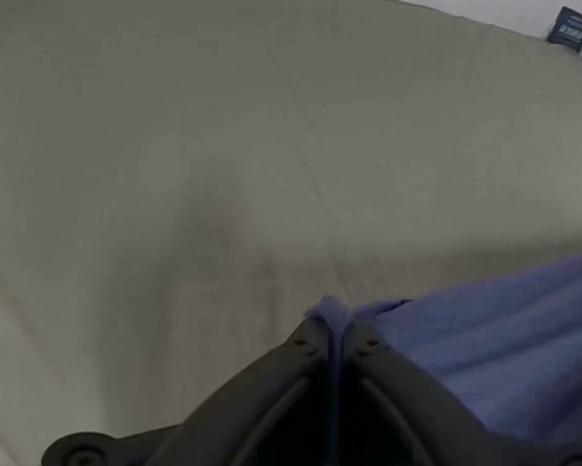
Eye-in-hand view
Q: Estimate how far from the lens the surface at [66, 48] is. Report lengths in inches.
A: 16.0 inches from the camera.
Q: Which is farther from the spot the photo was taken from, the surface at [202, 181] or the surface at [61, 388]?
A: The surface at [202, 181].
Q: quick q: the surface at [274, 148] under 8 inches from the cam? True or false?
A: False
